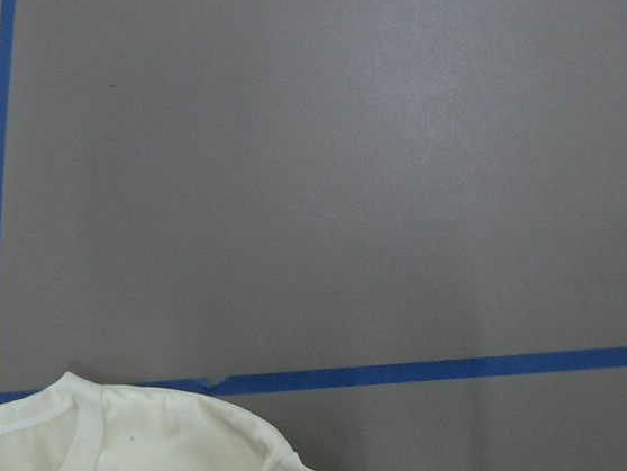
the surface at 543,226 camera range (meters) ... 0.287
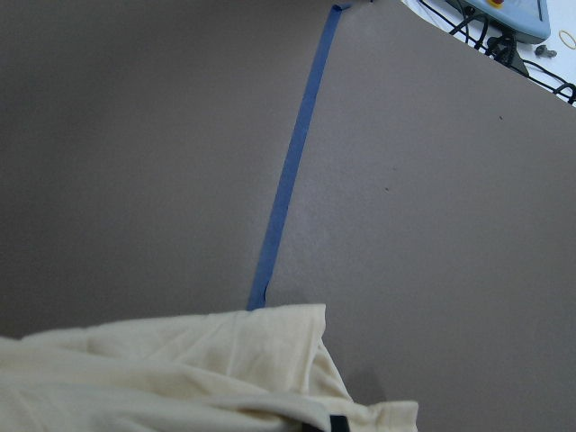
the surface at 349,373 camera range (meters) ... 0.236
